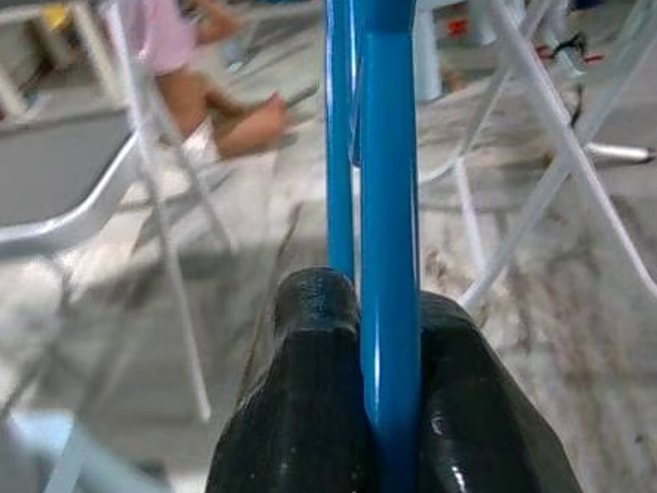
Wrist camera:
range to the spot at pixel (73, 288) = 132 cm
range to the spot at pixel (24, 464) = 64 cm
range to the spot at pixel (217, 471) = 6 cm
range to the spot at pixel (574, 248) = 111 cm
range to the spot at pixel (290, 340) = 7 cm
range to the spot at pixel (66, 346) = 119 cm
